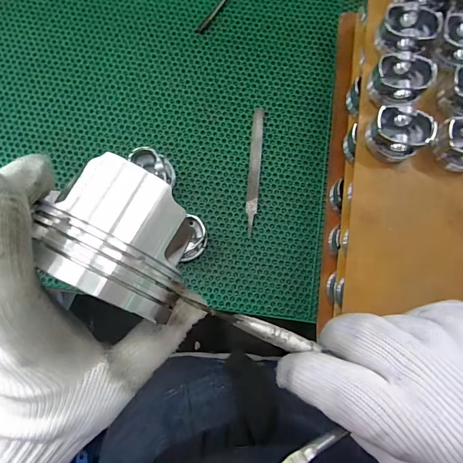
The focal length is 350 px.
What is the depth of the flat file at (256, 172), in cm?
63.0
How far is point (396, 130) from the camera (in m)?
0.479
